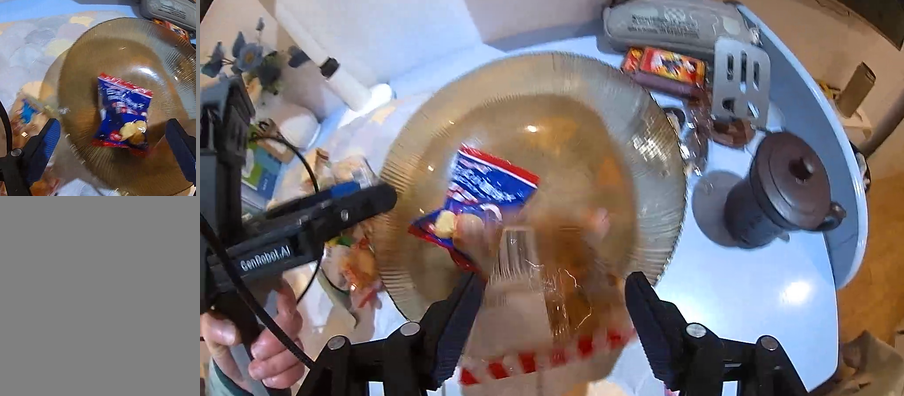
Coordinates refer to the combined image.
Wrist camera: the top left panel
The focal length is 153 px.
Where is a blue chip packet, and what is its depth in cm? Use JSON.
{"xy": [123, 115], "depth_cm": 18.8}
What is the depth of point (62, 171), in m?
0.172
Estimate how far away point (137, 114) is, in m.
0.195
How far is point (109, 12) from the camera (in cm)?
34.7
